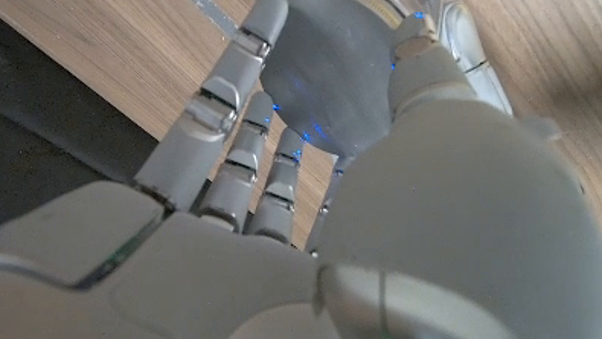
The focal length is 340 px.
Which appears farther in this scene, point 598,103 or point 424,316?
point 598,103

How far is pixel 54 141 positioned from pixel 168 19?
0.765 ft

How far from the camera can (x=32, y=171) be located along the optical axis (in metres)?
0.386

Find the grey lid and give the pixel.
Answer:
(322, 61)

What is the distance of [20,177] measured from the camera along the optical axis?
14.81 inches

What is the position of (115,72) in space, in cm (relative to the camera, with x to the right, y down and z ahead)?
(-20.7, -10.0, 35.7)

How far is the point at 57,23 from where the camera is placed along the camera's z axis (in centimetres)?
31.6

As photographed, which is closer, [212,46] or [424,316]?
[424,316]

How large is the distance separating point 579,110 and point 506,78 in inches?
2.61

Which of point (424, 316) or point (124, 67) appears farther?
point (124, 67)

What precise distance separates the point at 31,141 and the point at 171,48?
0.755 feet

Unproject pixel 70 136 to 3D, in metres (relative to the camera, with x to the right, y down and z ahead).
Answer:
(-0.294, -0.039, 0.409)

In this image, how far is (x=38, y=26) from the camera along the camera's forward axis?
1.052 feet

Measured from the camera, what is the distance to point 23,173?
0.379 metres

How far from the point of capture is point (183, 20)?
0.967 feet

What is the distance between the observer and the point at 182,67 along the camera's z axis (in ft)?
1.107

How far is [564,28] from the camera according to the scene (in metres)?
0.242

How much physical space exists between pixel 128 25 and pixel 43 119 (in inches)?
7.48
